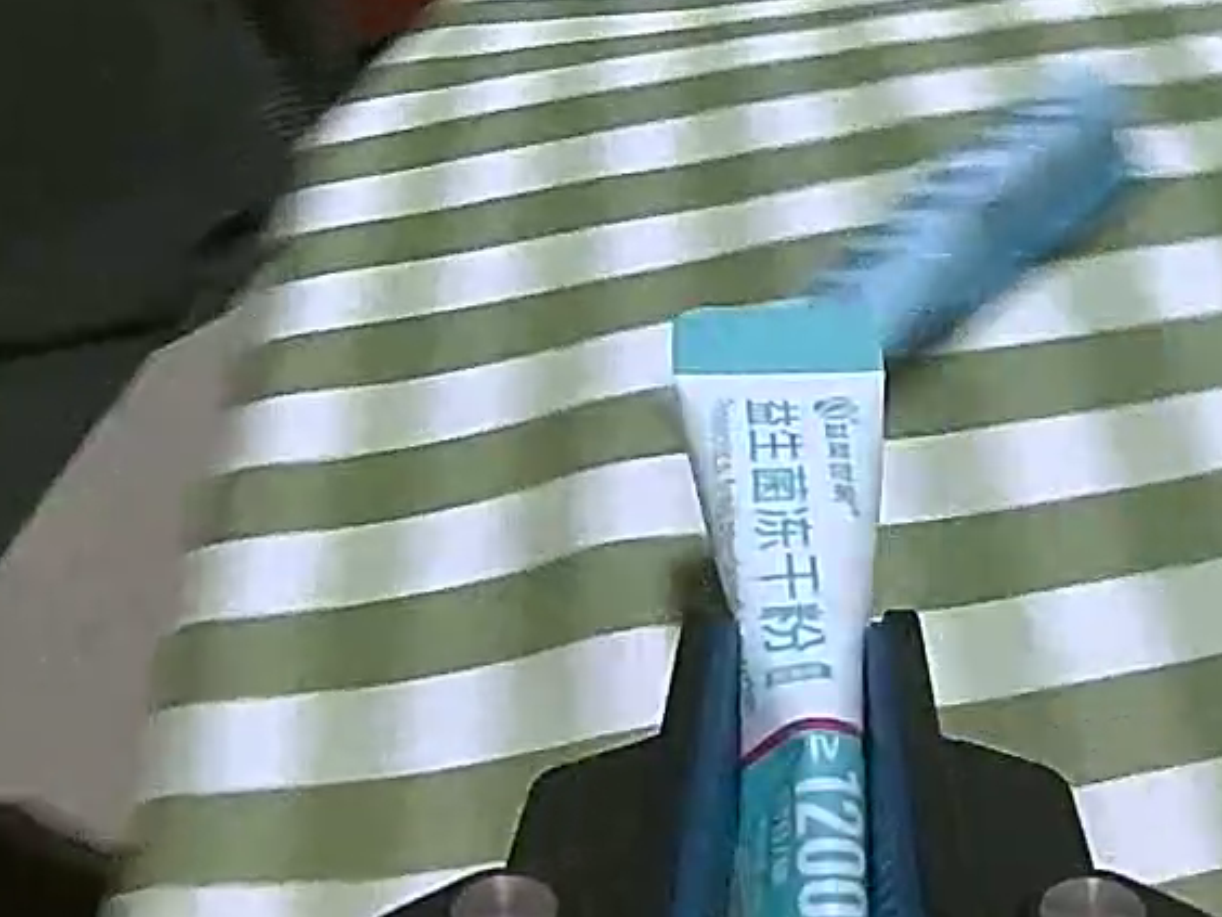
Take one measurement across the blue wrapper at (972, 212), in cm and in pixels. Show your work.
Real size: about 2.2 cm
Edge pixels: (936, 162), (1021, 280)
Size in pixels = sqrt((1021 - 936)^2 + (280 - 162)^2) = 145 px
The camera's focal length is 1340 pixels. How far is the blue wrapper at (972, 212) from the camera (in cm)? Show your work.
Distance = focal length * real size / size in pixels = 1340 * 2.2 / 145 = 20.3 cm
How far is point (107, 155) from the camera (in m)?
1.080
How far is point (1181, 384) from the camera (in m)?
0.186
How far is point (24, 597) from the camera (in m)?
0.921
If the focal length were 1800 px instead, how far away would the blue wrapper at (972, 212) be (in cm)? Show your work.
Distance = focal length * real size / size in pixels = 1800 * 2.2 / 145 = 27.3 cm
